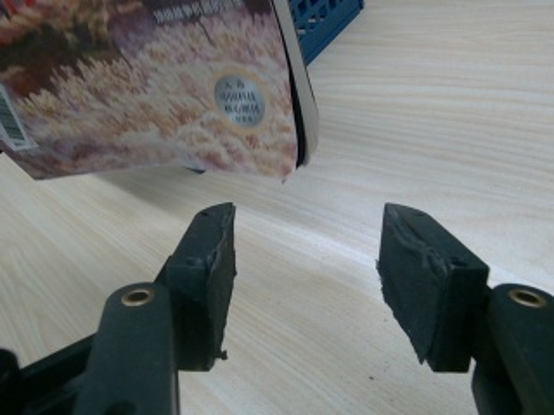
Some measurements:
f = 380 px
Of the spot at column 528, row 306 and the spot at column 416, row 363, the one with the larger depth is the spot at column 416, row 363.
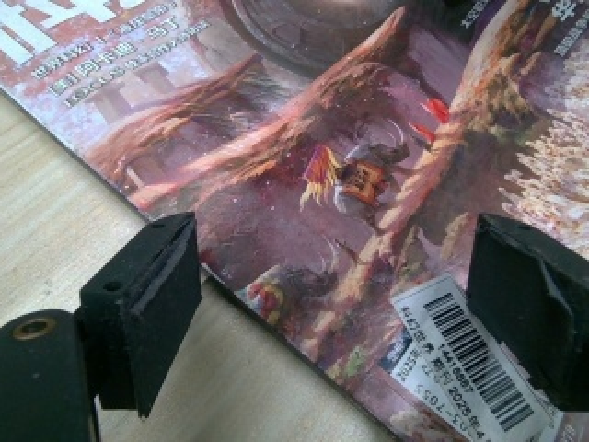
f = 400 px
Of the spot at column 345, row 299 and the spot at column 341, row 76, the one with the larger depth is the spot at column 341, row 76.
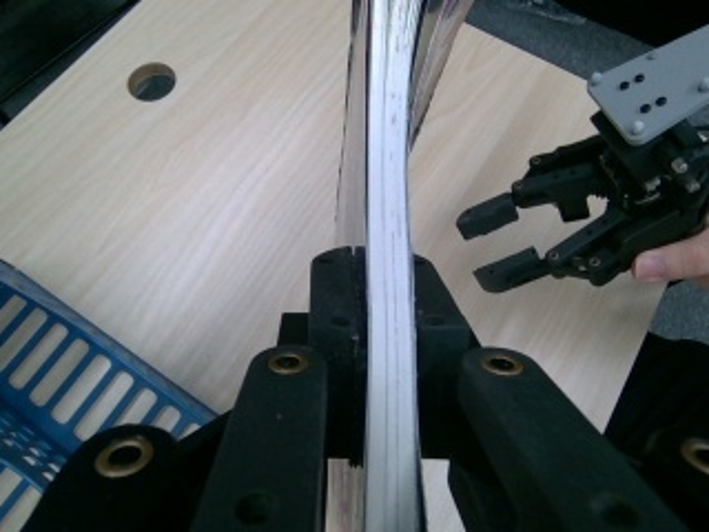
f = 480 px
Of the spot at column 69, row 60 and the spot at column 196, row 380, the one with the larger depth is the spot at column 69, row 60.
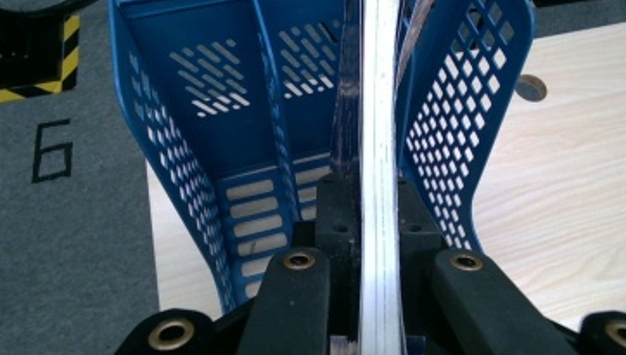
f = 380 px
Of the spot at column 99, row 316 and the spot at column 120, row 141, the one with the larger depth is the spot at column 120, row 141.
